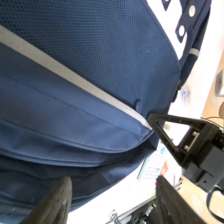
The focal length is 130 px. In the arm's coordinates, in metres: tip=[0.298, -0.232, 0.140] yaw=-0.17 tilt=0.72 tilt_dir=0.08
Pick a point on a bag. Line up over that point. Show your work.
Bag: pixel (71, 77)
Going straight down, the gripper lands at: (72, 143)
Offset right in the image ≈ 0.003 m
Offset up in the image ≈ 0.071 m
Image right, in the arm's axes = (cos(yaw), sin(yaw)) = (cos(-0.17), sin(-0.17)) = (0.986, -0.169)
Image up, in the arm's axes = (-sin(yaw), cos(yaw)) = (0.169, 0.986)
Move = offset right × image right + offset up × image up = 0.003 × (0.986, -0.169) + 0.071 × (0.169, 0.986) = (0.015, 0.069) m
Goal = tip + move = (0.298, -0.232) + (0.015, 0.069) = (0.313, -0.163) m
Length of the move = √(0.015² + 0.069²) = 0.071 m
Lined up before the move (within 0.02 m)? 0.071 ≥ 0.02, so no
